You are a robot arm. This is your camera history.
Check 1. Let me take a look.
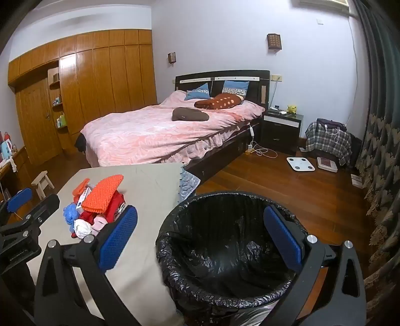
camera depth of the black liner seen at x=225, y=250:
0.41 metres
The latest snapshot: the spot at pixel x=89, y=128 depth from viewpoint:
1.36 metres
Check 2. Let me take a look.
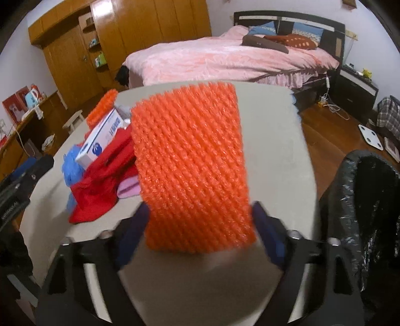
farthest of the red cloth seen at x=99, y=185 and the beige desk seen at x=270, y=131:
The beige desk
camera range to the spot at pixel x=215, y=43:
0.98 metres
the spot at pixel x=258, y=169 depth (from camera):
0.16 metres
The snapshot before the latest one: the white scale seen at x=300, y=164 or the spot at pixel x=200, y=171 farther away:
The white scale seen at x=300, y=164
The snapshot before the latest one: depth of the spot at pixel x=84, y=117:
2.32 metres
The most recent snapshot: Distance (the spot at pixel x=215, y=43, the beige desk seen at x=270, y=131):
1.22 metres
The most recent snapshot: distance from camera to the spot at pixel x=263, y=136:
0.20 metres
